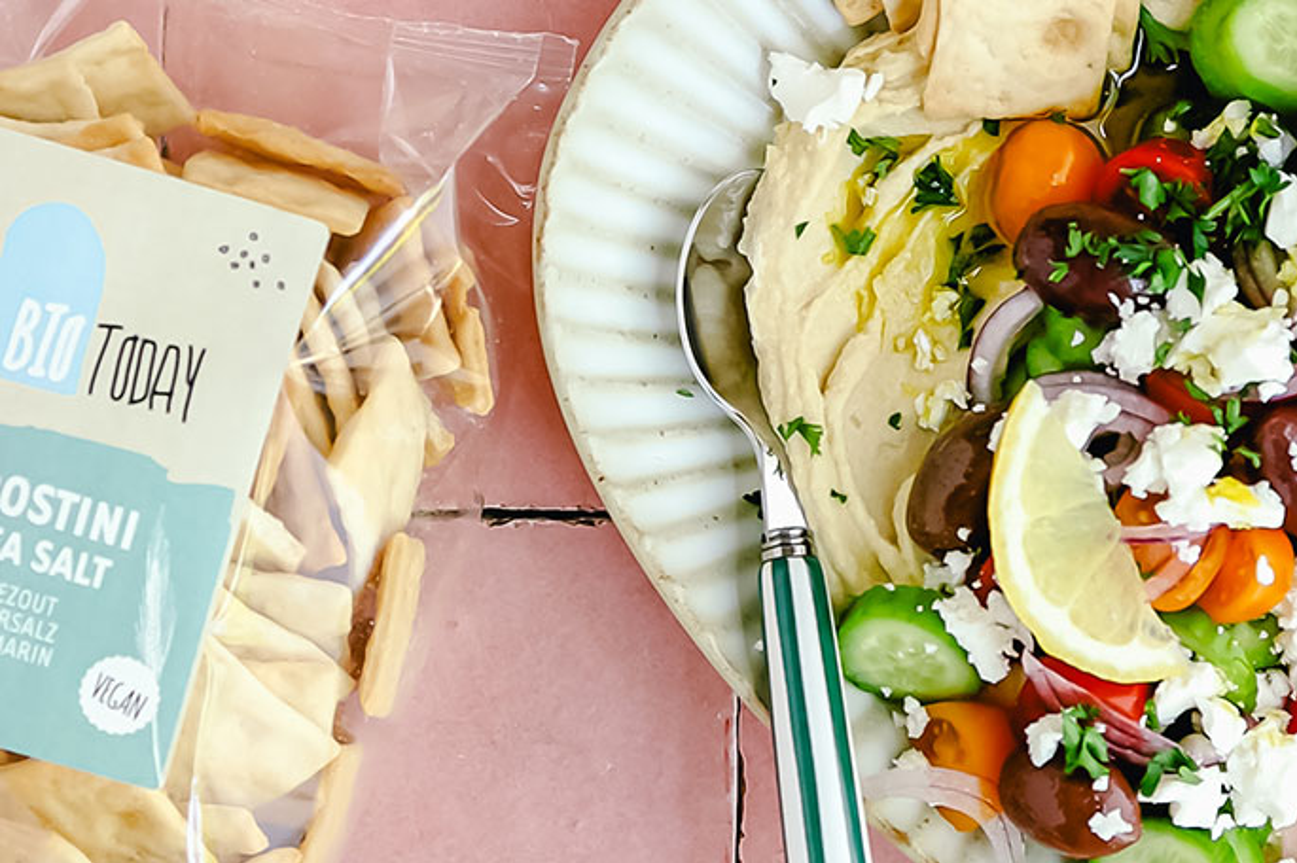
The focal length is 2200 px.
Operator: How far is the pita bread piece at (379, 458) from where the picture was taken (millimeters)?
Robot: About 394 mm
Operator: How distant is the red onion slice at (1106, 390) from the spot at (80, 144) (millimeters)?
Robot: About 188 mm
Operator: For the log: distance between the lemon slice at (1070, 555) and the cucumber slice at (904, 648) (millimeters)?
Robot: About 36 mm
